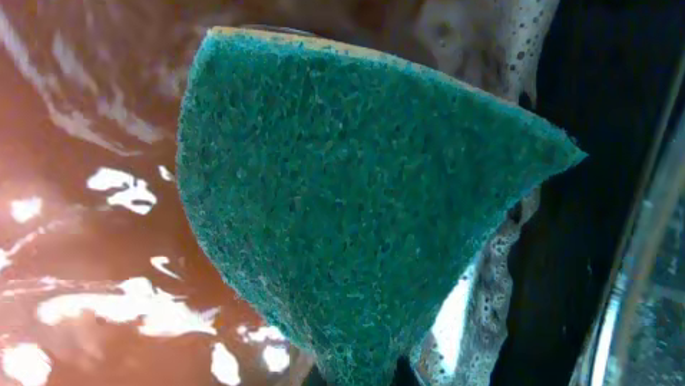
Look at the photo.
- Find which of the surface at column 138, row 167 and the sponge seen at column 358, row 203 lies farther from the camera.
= surface at column 138, row 167
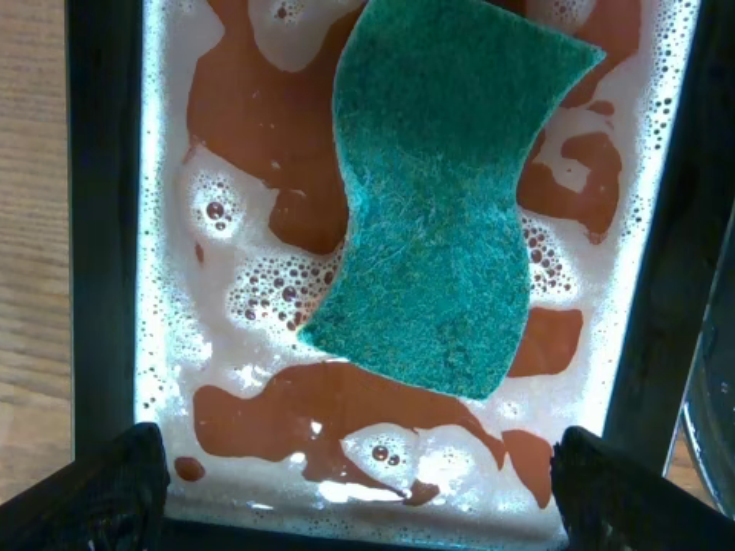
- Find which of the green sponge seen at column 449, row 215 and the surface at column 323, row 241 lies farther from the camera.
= surface at column 323, row 241
